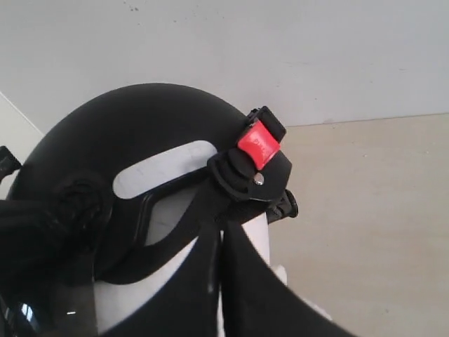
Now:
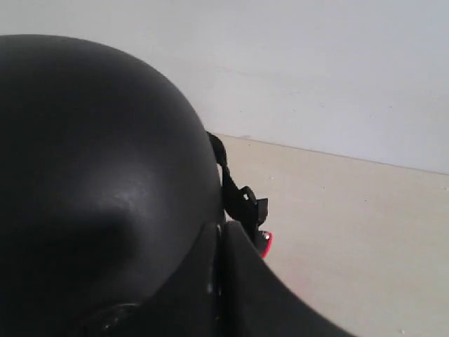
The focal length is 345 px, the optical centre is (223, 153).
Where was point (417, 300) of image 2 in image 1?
out of view
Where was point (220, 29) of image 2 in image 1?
[275, 30]
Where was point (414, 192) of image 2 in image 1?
out of view
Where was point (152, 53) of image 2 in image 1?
[220, 71]
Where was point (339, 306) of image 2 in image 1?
out of view
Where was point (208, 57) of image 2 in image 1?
[271, 58]
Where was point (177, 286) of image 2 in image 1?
on the gripper
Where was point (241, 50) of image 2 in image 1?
[300, 43]
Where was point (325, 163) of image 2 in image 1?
[420, 125]
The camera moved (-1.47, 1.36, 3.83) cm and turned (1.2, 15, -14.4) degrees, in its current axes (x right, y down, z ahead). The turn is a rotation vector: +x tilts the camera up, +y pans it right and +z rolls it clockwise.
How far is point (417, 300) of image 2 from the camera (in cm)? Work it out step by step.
Match in image 1: out of view, so can't triangulate
Depth ~ 47.0 cm
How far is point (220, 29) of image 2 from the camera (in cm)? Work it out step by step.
Match in image 1: (275, 30)
Lens distortion: small
With the camera's turn undone = (275, 30) rotated by (-1.2, -15, 14.4) degrees = (213, 45)
Parallax in y = 45 - 29 = 16 px
Pixels from centre = 45 - 153 = -108 px
Depth = (focal length * move down - pixels from centre * move ahead) / parallax = (345 * 1.36 - (-108) * 3.83) / 16 = (469.2 - (-413.64)) / 16 = 882.84 / 16 = 55.2 cm
